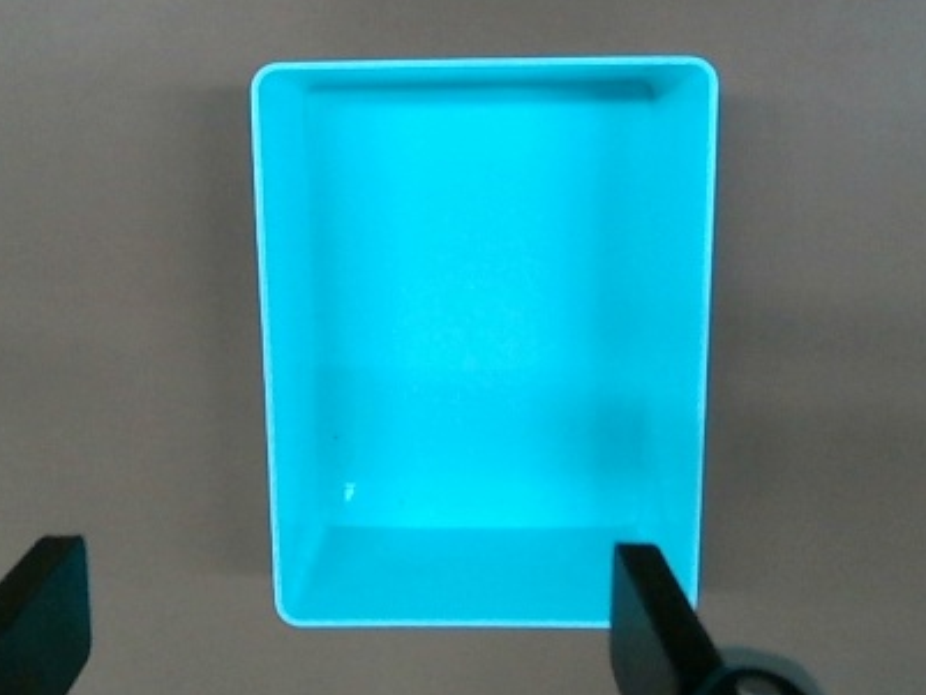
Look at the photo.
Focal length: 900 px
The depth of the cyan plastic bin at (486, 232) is 57 cm.
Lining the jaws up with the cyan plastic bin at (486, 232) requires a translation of 6 cm to the right and 2 cm up.
